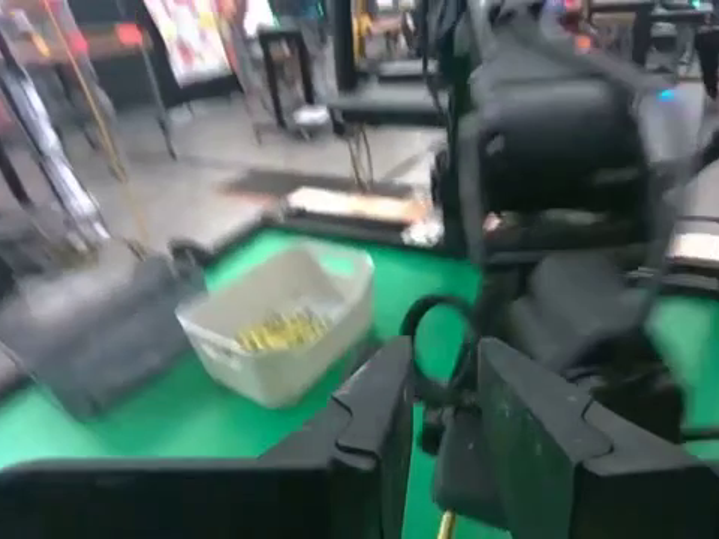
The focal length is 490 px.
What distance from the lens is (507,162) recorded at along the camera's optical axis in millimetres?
201

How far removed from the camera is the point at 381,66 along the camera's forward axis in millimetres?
1273

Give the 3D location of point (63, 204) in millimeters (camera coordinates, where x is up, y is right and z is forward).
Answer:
(437, -1978, 3435)

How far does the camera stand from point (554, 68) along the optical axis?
234 millimetres

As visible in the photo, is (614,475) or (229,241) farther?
(229,241)

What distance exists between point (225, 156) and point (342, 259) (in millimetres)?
3941

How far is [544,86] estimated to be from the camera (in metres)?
0.215

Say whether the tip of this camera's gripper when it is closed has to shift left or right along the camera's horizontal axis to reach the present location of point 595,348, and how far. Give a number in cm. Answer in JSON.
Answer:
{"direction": "right", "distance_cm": 5.8}

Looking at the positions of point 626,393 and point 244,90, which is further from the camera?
point 244,90

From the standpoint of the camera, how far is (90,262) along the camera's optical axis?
282.4 cm

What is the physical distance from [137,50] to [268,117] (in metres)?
1.416

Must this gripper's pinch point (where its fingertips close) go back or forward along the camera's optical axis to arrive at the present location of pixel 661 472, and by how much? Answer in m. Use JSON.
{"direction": "back", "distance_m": 0.068}

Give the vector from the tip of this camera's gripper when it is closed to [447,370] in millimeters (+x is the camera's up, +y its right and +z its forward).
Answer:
(-88, 74, 405)

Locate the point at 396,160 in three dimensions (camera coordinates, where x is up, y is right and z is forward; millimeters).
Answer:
(816, 284, 3658)

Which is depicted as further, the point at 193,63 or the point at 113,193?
the point at 193,63

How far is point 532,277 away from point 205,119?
584.1 cm

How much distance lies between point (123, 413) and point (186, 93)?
18.915ft

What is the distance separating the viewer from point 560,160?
0.198m

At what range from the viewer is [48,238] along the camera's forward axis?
3.083m

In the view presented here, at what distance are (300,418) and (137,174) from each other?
4.120 meters

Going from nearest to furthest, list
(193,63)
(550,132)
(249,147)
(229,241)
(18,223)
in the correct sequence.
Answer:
1. (550,132)
2. (229,241)
3. (18,223)
4. (249,147)
5. (193,63)

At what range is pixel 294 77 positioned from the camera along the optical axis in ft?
15.398

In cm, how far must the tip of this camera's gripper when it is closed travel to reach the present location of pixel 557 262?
10.8

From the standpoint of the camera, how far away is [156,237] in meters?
3.019

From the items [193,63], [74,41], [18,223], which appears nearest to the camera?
[18,223]

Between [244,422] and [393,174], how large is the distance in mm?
3115

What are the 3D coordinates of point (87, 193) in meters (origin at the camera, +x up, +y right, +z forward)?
(0.526, -1.885, 3.551)
